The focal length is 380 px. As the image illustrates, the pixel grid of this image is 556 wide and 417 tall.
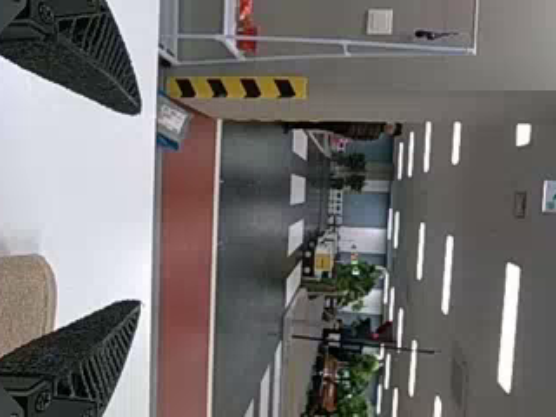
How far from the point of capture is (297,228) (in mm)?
7837

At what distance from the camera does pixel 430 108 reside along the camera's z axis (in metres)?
2.186

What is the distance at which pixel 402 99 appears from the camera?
79.32 inches

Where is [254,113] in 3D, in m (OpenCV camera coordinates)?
(-0.157, -0.641, 2.548)

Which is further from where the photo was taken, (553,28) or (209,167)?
(209,167)

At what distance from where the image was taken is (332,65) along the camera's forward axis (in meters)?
1.928

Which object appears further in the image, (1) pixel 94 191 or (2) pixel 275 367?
(2) pixel 275 367

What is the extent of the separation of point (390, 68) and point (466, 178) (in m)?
4.184

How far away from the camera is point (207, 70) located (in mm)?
2059

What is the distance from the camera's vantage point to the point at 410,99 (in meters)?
2.007

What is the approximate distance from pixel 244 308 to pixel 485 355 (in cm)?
286.0

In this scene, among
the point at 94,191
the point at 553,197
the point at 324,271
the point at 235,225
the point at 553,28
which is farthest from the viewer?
the point at 324,271

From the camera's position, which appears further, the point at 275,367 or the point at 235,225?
the point at 275,367

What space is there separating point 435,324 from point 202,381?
5.044 m

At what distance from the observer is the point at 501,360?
12.338 ft

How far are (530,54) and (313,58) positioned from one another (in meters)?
1.038

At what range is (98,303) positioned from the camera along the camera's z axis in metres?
0.428

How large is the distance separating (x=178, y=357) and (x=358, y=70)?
84.59 inches

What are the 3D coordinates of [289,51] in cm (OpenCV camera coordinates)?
(5.9, -81.9, 194.9)

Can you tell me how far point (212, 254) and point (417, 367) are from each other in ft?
21.581

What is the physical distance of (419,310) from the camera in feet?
26.255

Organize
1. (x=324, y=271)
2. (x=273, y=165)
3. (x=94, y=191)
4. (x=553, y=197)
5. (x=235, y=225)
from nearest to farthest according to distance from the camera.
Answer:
(x=94, y=191)
(x=553, y=197)
(x=235, y=225)
(x=273, y=165)
(x=324, y=271)

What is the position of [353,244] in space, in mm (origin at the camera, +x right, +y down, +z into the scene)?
(2451, 1152, 12147)
